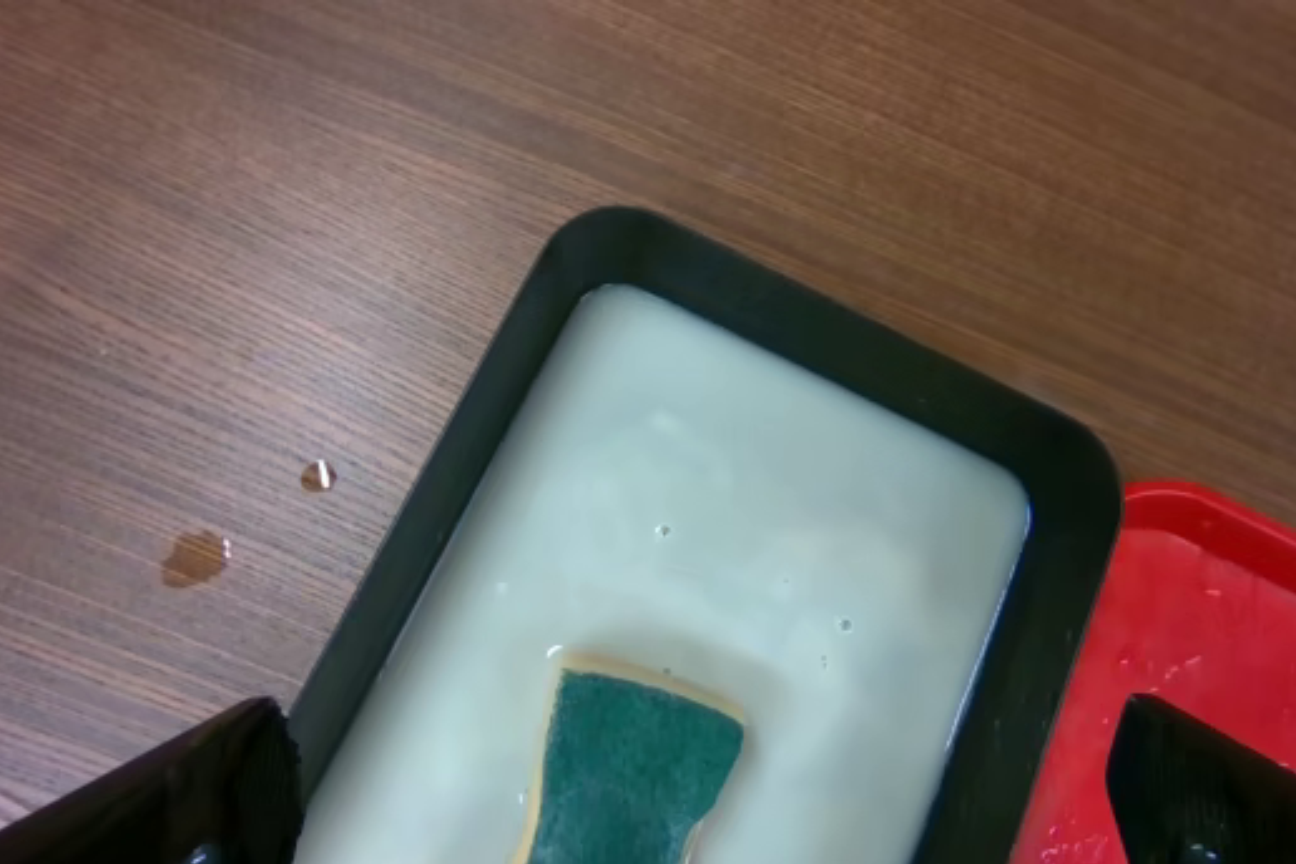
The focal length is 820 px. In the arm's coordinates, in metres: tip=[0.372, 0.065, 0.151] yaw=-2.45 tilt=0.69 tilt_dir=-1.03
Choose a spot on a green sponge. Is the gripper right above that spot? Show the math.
Green sponge: pixel (644, 737)
Going straight down, the gripper lands at: (638, 679)
Error right in the image: about 0.002 m
Error up in the image: about -0.018 m
Image right, in the arm's axes = (cos(yaw), sin(yaw)) = (cos(-2.45), sin(-2.45)) = (-0.770, -0.638)
Image up, in the arm's axes = (-sin(yaw), cos(yaw)) = (0.638, -0.770)
Move = error right * image right + error up * image up = 0.002 * (-0.770, -0.638) + (-0.018) * (0.638, -0.770) = (-0.013, 0.013) m
Target = tip + move = (0.372, 0.065) + (-0.013, 0.013) = (0.359, 0.078) m
Distance to move = sqrt((-0.013)^2 + 0.013^2) = 0.018 m
Lined up (within 0.02 m)? 0.018 < 0.02, so yes
